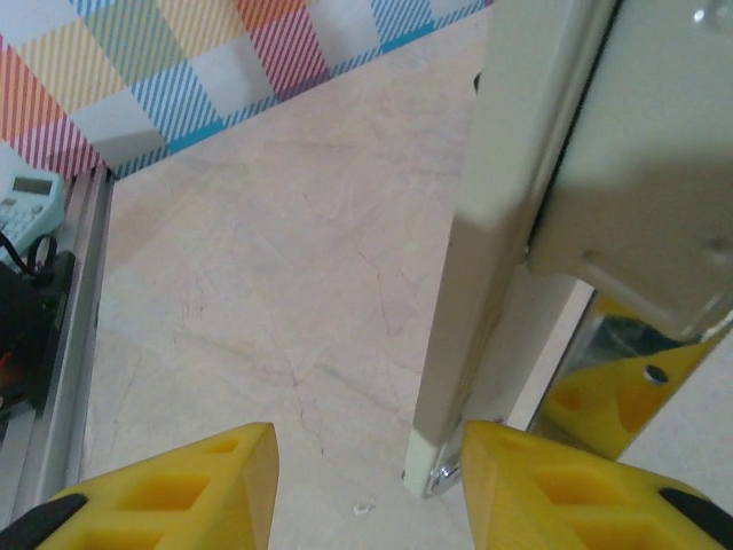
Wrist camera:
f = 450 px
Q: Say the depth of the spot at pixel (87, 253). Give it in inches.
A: 18.7 inches.
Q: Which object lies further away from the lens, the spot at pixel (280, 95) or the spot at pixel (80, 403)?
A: The spot at pixel (280, 95).
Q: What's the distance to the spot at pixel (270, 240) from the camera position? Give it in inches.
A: 15.5 inches.
